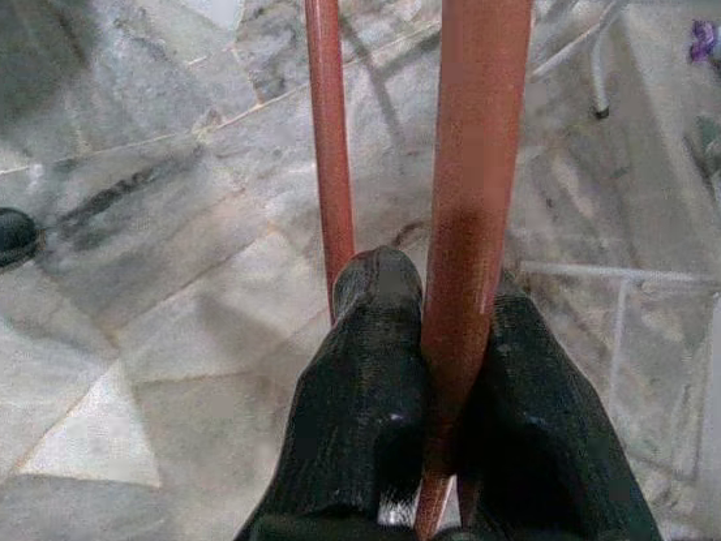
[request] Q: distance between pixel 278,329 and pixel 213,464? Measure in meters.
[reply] 0.224
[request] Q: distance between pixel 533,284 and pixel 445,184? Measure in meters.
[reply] 0.987
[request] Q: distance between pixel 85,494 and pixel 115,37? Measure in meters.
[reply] 0.596
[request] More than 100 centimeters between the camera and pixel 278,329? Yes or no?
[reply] no
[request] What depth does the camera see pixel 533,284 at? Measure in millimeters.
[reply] 994
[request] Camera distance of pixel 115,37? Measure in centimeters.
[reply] 65.9
